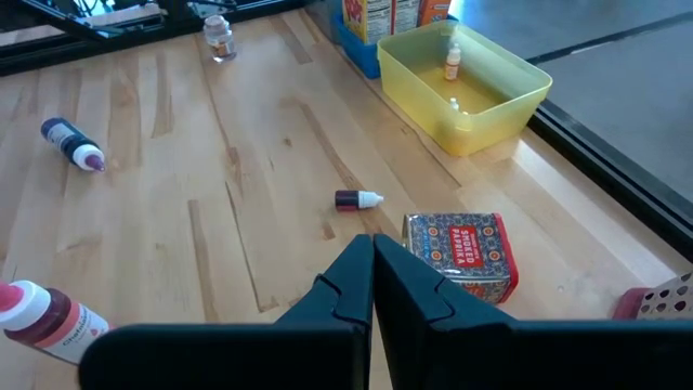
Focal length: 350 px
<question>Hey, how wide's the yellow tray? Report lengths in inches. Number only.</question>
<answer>8.1</answer>
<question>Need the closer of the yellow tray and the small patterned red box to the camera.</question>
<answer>small patterned red box</answer>
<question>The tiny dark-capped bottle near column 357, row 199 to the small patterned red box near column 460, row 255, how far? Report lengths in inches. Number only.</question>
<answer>4.6</answer>
